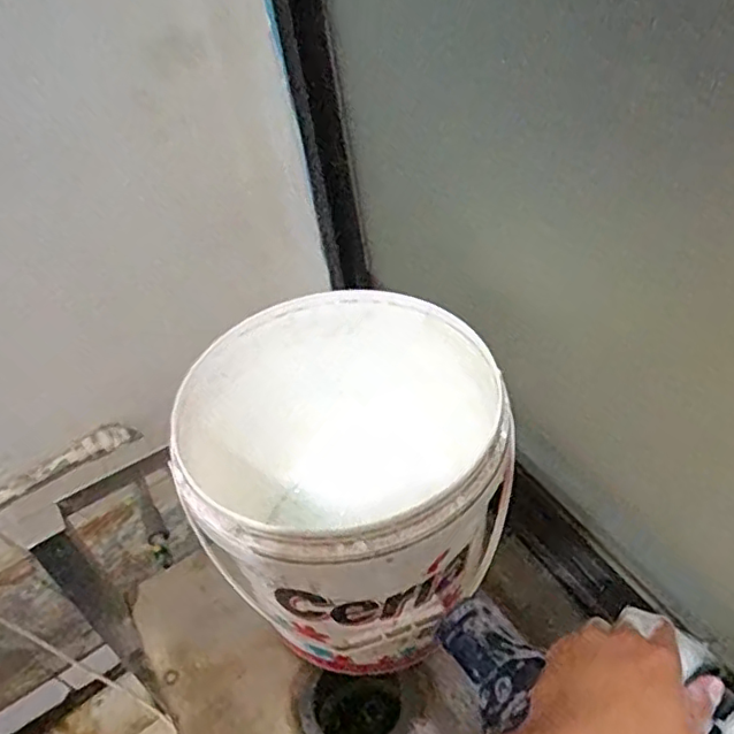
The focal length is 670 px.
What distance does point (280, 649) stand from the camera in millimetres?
757

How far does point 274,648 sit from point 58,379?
0.592 metres

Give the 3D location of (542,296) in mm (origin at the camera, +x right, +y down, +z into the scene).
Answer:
(260, -105, 986)

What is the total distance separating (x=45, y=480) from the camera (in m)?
1.117

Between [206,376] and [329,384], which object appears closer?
[206,376]

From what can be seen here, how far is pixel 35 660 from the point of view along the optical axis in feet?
4.233

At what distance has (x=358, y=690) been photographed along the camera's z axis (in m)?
0.790

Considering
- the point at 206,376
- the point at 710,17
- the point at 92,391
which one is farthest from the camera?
the point at 92,391

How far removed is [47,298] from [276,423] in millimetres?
475

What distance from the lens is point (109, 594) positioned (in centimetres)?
129.9

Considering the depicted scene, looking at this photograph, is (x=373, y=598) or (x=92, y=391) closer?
(x=373, y=598)

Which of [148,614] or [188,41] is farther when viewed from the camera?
[188,41]

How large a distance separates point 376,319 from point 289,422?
171 millimetres

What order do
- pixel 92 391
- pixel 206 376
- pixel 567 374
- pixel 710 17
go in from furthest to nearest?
pixel 92 391
pixel 567 374
pixel 710 17
pixel 206 376

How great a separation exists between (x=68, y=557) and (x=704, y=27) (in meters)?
1.281

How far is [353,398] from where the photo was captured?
83.1 cm

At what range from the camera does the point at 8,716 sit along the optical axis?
132.3 cm

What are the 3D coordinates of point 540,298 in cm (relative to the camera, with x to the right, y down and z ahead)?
(25.7, -10.2, 98.9)

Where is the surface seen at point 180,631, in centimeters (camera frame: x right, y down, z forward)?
(-21.9, 31.0, 78.1)

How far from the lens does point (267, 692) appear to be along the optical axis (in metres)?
0.724

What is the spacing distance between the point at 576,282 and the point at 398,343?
1.103 feet

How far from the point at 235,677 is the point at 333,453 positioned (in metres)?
0.284

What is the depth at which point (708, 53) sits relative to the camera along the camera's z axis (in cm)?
81.6
